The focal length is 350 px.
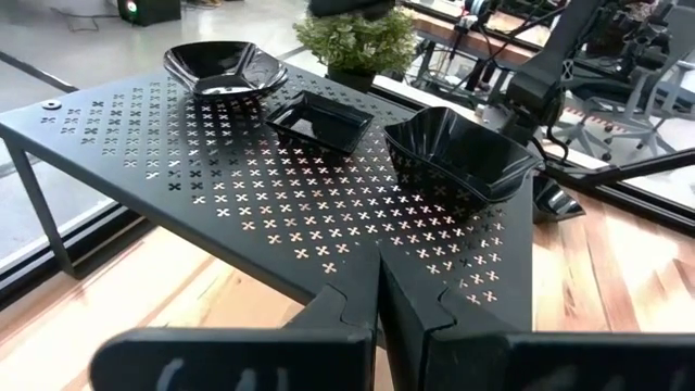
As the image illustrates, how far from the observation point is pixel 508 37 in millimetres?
1393

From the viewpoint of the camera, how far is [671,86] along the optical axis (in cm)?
280.0

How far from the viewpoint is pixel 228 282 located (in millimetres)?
322

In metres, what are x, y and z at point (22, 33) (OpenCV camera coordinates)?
(-2.157, -1.088, 2.299)

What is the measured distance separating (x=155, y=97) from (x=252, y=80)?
7.1cm

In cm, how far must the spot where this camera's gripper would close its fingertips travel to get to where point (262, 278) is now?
7.9

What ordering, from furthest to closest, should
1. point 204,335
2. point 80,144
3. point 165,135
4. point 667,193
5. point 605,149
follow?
1. point 605,149
2. point 667,193
3. point 165,135
4. point 80,144
5. point 204,335

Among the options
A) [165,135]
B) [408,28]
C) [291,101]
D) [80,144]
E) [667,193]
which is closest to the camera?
[80,144]

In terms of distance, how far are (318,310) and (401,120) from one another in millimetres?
275

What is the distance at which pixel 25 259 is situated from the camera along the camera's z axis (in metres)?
0.279

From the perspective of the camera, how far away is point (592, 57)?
1490 millimetres

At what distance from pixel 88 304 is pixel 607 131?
395.8cm

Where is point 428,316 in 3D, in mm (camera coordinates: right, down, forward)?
(14, 21, 63)

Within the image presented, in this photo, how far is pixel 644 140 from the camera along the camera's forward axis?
3.056 m

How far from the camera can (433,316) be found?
6.3 cm

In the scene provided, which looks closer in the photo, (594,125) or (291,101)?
(291,101)

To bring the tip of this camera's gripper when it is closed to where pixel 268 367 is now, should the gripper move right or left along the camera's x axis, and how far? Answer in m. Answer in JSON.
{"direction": "left", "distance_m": 0.018}

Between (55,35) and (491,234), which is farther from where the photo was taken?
(55,35)

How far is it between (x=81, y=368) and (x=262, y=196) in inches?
7.47

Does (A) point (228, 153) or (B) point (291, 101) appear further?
(B) point (291, 101)

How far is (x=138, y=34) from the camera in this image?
2.695 metres

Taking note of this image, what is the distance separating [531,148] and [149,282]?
0.626 meters

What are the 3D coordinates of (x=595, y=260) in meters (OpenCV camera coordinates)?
(0.333, 0.084, 0.473)

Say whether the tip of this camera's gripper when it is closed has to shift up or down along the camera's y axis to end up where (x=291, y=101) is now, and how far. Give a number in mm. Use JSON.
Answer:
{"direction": "up", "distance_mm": 88}

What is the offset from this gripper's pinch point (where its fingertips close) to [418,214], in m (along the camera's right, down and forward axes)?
(0.032, -0.009, 0.109)

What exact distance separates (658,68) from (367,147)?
1.526 meters

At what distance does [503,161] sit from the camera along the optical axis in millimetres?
253
